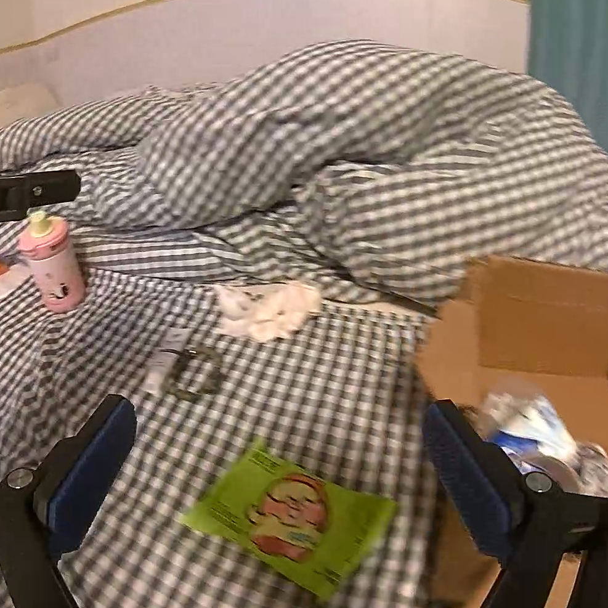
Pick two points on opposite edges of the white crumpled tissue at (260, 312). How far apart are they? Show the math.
Real size ≈ 12.4 cm
Edge pixels: (220, 315), (320, 309)
Size in the image = √((320 - 220)² + (315 - 309)²) = 100 px
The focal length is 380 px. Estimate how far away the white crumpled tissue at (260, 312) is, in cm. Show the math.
Depth = focal length × real size / size in the image = 380 × 12.4 / 100 = 47.1 cm
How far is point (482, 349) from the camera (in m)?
0.385
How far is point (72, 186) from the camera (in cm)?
18.4
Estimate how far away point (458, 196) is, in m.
0.398
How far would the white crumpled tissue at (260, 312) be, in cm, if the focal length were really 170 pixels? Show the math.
Depth = focal length × real size / size in the image = 170 × 12.4 / 100 = 21.1 cm
